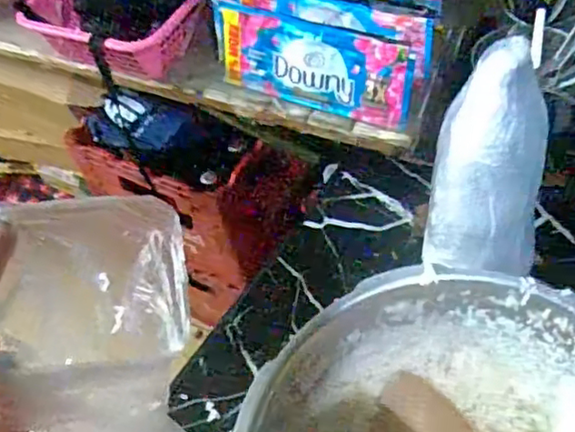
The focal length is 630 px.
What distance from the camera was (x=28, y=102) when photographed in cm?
125.3

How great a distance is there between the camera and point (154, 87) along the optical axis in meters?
0.80

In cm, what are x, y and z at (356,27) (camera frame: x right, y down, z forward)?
(7.3, -20.0, 66.6)

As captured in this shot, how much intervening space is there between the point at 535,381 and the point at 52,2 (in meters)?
0.75

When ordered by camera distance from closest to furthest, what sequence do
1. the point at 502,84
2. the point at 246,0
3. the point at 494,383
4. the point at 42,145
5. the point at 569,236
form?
the point at 502,84 < the point at 494,383 < the point at 569,236 < the point at 246,0 < the point at 42,145

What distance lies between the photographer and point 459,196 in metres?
0.51

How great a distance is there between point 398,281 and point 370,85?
292 millimetres

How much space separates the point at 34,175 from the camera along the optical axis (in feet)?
4.51

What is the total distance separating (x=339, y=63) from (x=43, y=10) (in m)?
0.43

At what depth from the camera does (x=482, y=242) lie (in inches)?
21.31

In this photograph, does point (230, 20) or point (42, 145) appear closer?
point (230, 20)

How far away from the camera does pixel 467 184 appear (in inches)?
19.61

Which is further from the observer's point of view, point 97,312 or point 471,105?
point 471,105

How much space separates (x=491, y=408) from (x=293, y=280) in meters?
0.26

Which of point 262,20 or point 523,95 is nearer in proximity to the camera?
point 523,95

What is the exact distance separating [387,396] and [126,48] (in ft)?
1.70

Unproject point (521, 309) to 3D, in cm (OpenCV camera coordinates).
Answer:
(16.9, 6.8, 45.0)

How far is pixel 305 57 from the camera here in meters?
0.70

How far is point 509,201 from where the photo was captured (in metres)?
0.50

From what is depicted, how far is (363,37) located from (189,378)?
0.39 meters

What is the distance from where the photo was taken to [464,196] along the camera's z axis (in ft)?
1.67

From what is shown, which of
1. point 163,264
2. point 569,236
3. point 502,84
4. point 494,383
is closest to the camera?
point 163,264

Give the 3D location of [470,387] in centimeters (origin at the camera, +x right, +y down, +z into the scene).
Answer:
(15.2, 14.3, 52.2)
